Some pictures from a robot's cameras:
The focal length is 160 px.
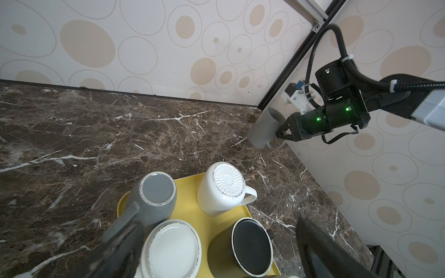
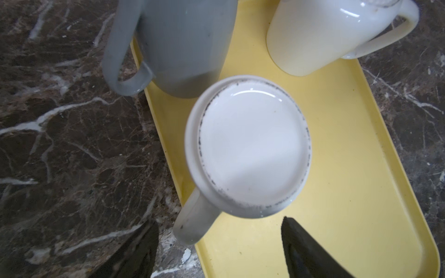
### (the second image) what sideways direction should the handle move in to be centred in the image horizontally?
left

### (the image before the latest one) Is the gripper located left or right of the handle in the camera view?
right

